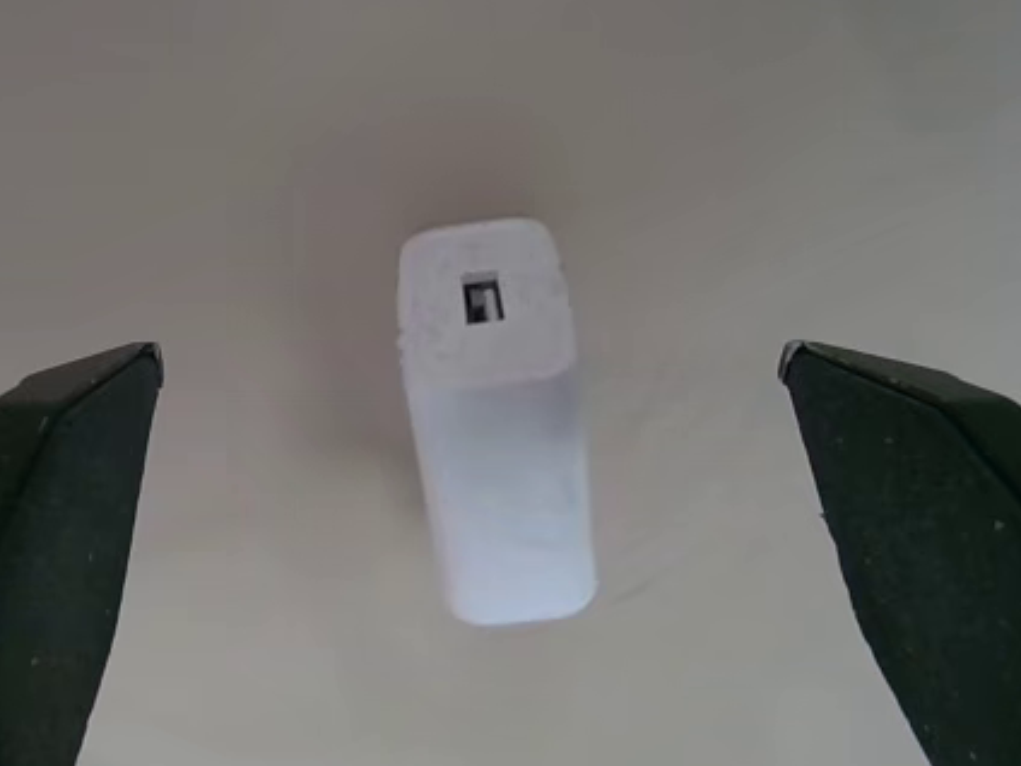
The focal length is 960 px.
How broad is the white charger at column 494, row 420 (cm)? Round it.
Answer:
approximately 2 cm
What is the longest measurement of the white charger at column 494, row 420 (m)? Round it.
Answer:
approximately 0.05 m
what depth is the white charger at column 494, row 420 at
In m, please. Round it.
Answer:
approximately 0.11 m
